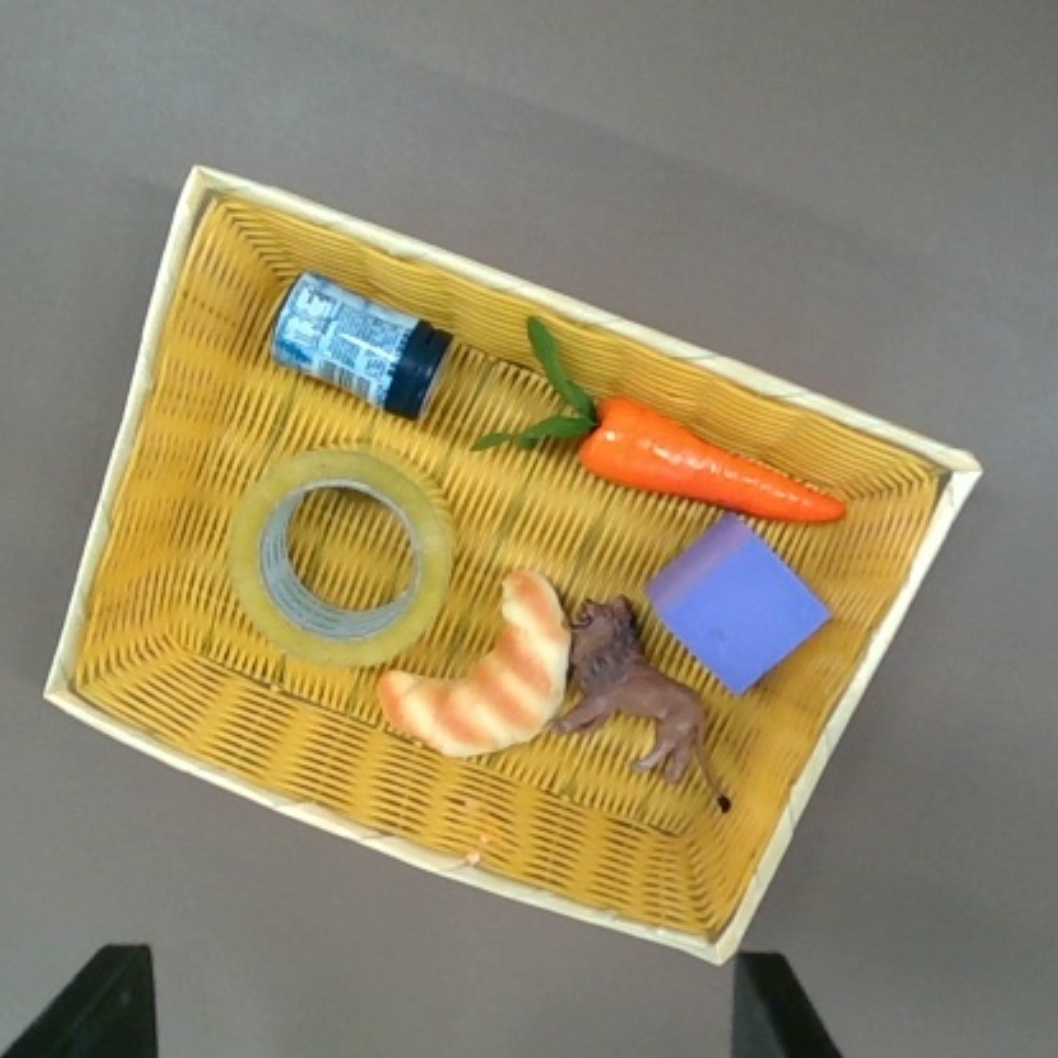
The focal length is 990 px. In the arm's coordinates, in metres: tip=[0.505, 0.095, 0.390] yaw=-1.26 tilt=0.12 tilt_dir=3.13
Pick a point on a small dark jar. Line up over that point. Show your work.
Small dark jar: at (358, 347)
Going straight down, the gripper lands at: (519, 561)
Gap right in the picture: about -0.073 m
Gap up in the picture: about 0.112 m
Picture right, in the arm's axes = (cos(yaw), sin(yaw)) = (cos(-1.26), sin(-1.26)) = (0.306, -0.952)
Picture up, in the arm's axes = (-sin(yaw), cos(yaw)) = (0.952, 0.306)
Move = gap right * picture right + gap up * picture up = -0.073 * (0.306, -0.952) + 0.112 * (0.952, 0.306) = (0.084, 0.104) m
Goal = tip + move = (0.505, 0.095) + (0.084, 0.104) = (0.589, 0.199) m
Length of the move = sqrt(0.084^2 + 0.104^2) = 0.134 m
Already lined up (within 0.02 m)? 0.134 >= 0.02, so no
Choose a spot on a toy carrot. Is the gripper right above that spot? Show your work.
Toy carrot: at (697, 457)
Going straight down, the gripper lands at: (519, 561)
Gap right in the picture: about 0.090 m
Gap up in the picture: about 0.057 m
Picture right, in the arm's axes = (cos(yaw), sin(yaw)) = (cos(-1.26), sin(-1.26)) = (0.306, -0.952)
Picture up, in the arm's axes = (-sin(yaw), cos(yaw)) = (0.952, 0.306)
Move = gap right * picture right + gap up * picture up = 0.090 * (0.306, -0.952) + 0.057 * (0.952, 0.306) = (0.082, -0.068) m
Goal = tip + move = (0.505, 0.095) + (0.082, -0.068) = (0.587, 0.027) m
Length of the move = sqrt(0.082^2 + (-0.068)^2) = 0.107 m
Lined up (within 0.02 m)? 0.107 >= 0.02, so no
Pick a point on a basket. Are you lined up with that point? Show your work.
Basket: at (789, 740)
Going straight down, the gripper lands at: (519, 561)
Gap right in the picture: about 0.139 m
Gap up in the picture: about -0.085 m
Picture right, in the arm's axes = (cos(yaw), sin(yaw)) = (cos(-1.26), sin(-1.26)) = (0.306, -0.952)
Picture up, in the arm's axes = (-sin(yaw), cos(yaw)) = (0.952, 0.306)
Move = gap right * picture right + gap up * picture up = 0.139 * (0.306, -0.952) + (-0.085) * (0.952, 0.306) = (-0.038, -0.158) m
Goal = tip + move = (0.505, 0.095) + (-0.038, -0.158) = (0.467, -0.063) m
Length of the move = sqrt((-0.038)^2 + (-0.158)^2) = 0.163 m
Lined up (within 0.02 m)? 0.163 >= 0.02, so no
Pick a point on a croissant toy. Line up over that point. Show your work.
Croissant toy: at (472, 681)
Going straight down, the gripper lands at: (519, 561)
Gap right in the picture: about -0.025 m
Gap up in the picture: about -0.061 m
Picture right, in the arm's axes = (cos(yaw), sin(yaw)) = (cos(-1.26), sin(-1.26)) = (0.306, -0.952)
Picture up, in the arm's axes = (-sin(yaw), cos(yaw)) = (0.952, 0.306)
Move = gap right * picture right + gap up * picture up = -0.025 * (0.306, -0.952) + (-0.061) * (0.952, 0.306) = (-0.066, 0.005) m
Goal = tip + move = (0.505, 0.095) + (-0.066, 0.005) = (0.439, 0.100) m
Length of the move = sqrt((-0.066)^2 + 0.005^2) = 0.066 m
Already lined up (within 0.02 m)? 0.066 >= 0.02, so no
